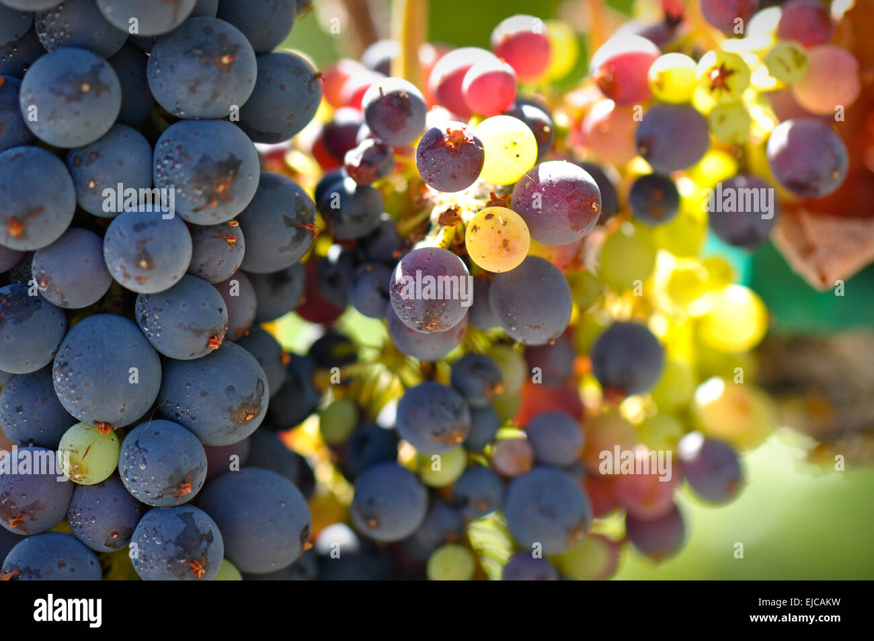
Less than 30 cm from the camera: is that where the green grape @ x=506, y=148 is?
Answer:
yes
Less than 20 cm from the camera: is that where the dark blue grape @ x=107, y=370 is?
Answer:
yes
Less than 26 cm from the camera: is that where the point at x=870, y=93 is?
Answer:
yes
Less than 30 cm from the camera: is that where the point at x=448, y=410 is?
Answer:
yes
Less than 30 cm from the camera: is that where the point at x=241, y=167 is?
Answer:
yes
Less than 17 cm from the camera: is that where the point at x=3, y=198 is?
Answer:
yes
